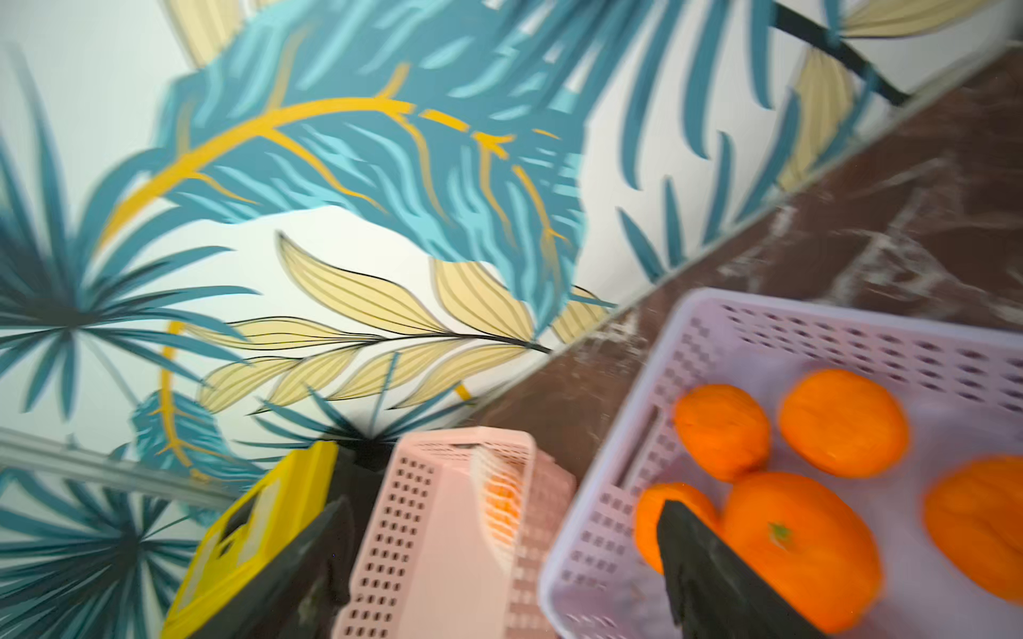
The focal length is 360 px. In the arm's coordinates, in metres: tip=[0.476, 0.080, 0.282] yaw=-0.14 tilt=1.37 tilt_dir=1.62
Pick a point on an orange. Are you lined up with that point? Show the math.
Orange: pixel (802, 547)
Spot straight below the gripper: below the picture
Offset right in the picture ≈ 0.038 m
Offset up in the picture ≈ 0.031 m
Picture right, in the arm's axes = (cos(yaw), sin(yaw)) = (cos(-0.14), sin(-0.14)) = (0.990, -0.140)
Picture up, in the arm's axes = (-sin(yaw), cos(yaw)) = (0.140, 0.990)
Move = offset right · picture right + offset up · picture up = 0.038 · (0.990, -0.140) + 0.031 · (0.140, 0.990) = (0.042, 0.025) m
Goal = tip + move = (0.476, 0.080) + (0.042, 0.025) = (0.518, 0.105) m
Length of the move = √(0.042² + 0.025²) = 0.049 m
Lined up (within 0.02 m)? 0.049 ≥ 0.02, so no
